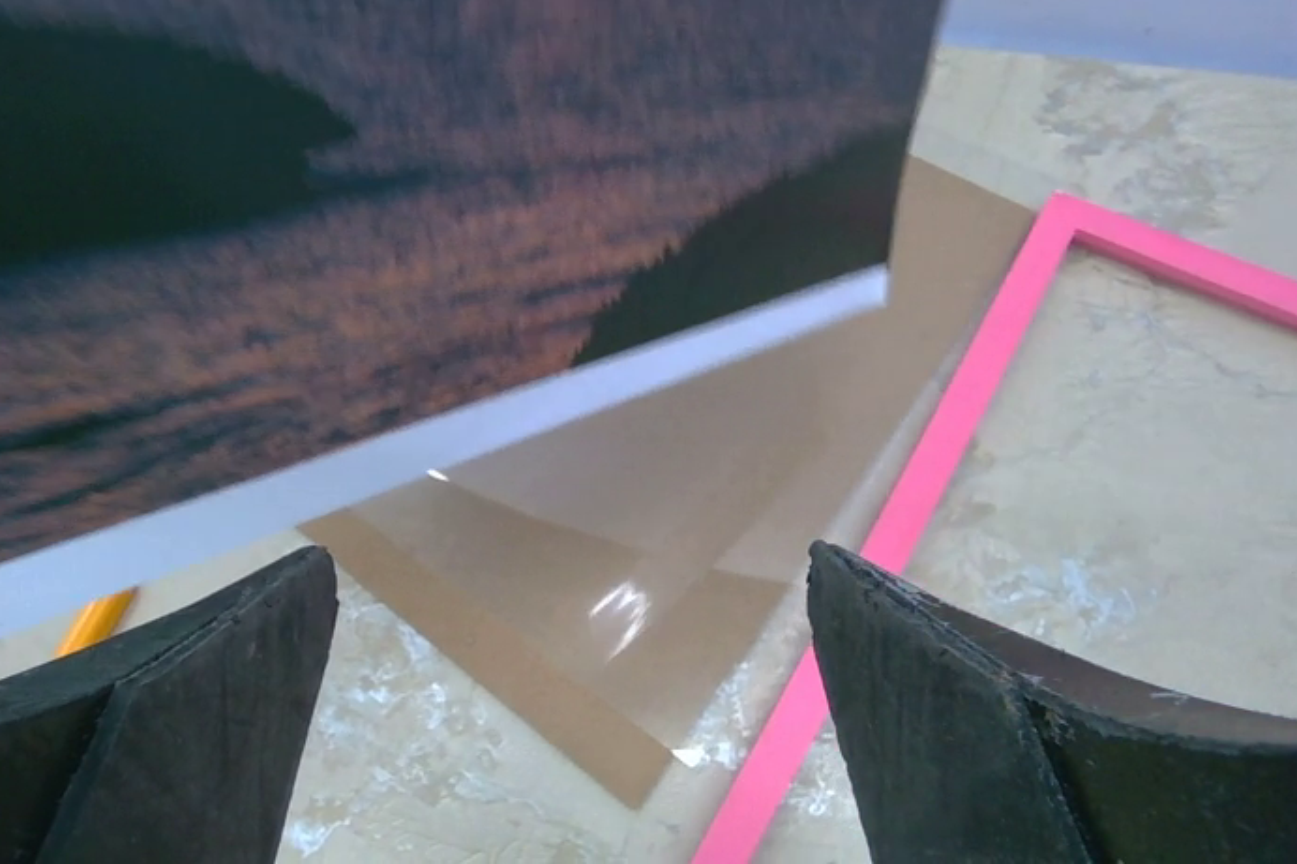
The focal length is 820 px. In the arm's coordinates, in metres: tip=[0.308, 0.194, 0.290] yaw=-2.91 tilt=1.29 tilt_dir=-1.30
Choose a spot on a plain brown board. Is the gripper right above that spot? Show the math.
Plain brown board: at (615, 705)
Spot straight below the gripper: (650, 733)
Gap right in the image ≈ -0.015 m
Gap up in the image ≈ 0.013 m
Image right, in the arm's axes = (cos(yaw), sin(yaw)) = (cos(-2.91), sin(-2.91)) = (-0.973, -0.230)
Image up, in the arm's axes = (-sin(yaw), cos(yaw)) = (0.230, -0.973)
Move = gap right × image right + gap up × image up = -0.015 × (-0.973, -0.230) + 0.013 × (0.230, -0.973) = (0.018, -0.009) m
Target = tip + move = (0.308, 0.194) + (0.018, -0.009) = (0.326, 0.185) m
Distance to move = √(0.018² + (-0.009)²) = 0.02012 m
Lined up (within 0.02 m)? 0.02012 ≥ 0.02, so no
